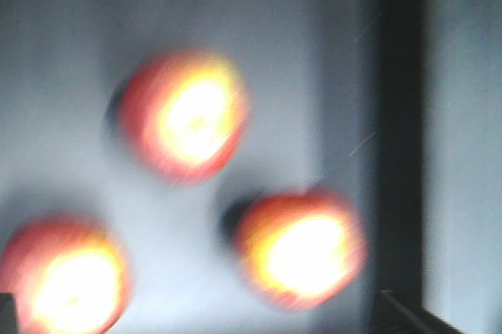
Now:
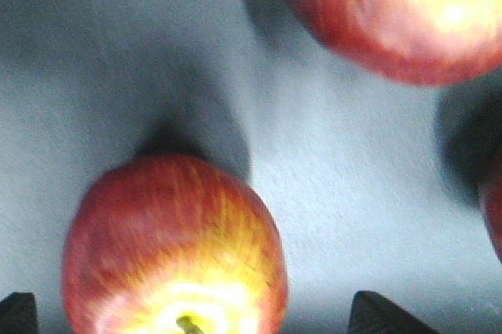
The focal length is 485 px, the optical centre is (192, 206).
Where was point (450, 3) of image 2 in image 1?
[194, 115]
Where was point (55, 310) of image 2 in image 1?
out of view
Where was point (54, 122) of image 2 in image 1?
out of view
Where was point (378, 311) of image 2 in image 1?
on the gripper
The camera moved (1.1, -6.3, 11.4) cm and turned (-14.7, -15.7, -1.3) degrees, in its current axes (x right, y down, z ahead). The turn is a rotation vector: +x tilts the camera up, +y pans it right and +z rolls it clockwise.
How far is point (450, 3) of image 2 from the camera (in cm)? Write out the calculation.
Match in image 1: (194, 115)
Lens distortion: small
Corrected for the turn = (194, 115) rotated by (14.7, 15.7, 1.3) degrees = (342, -30)
Shift in x = 342 − 450 = -108 px
Pixels from centre = 342 − 192 = 150 px
Depth = (focal length × move right − pixels from centre × move ahead) ÷ shift = (485 × 1.1 − 150 × 11.4) ÷ (-108) = (533.5 − 1710) ÷ (-108) = -1176.5 ÷ (-108) = 10.9 cm
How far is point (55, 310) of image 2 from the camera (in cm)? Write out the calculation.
Match in image 1: out of view, so can't triangulate
Depth ≈ 24.3 cm
